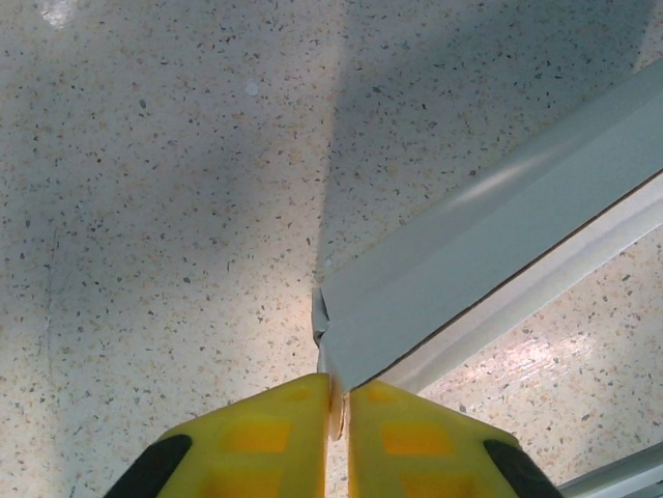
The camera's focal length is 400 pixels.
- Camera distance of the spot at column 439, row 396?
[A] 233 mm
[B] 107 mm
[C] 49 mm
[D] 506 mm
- [A]
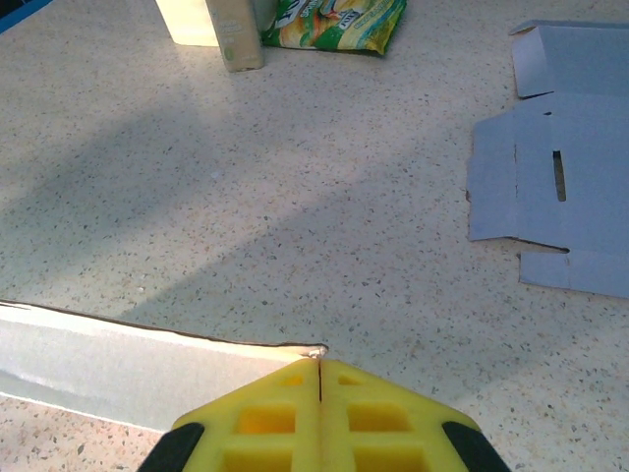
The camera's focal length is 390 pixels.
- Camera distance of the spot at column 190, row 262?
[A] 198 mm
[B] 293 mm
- [B]
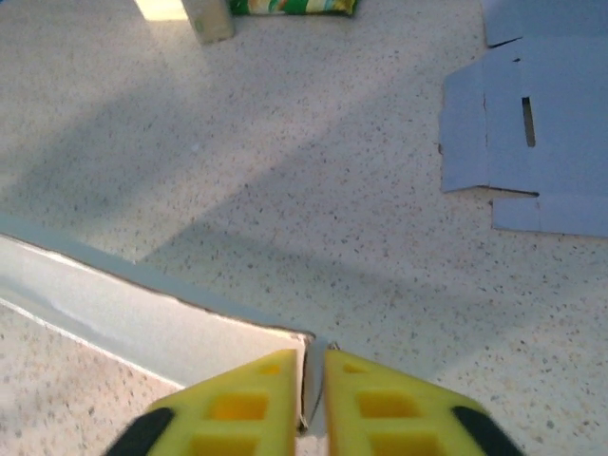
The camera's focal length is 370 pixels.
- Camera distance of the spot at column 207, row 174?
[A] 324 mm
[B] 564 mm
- [A]
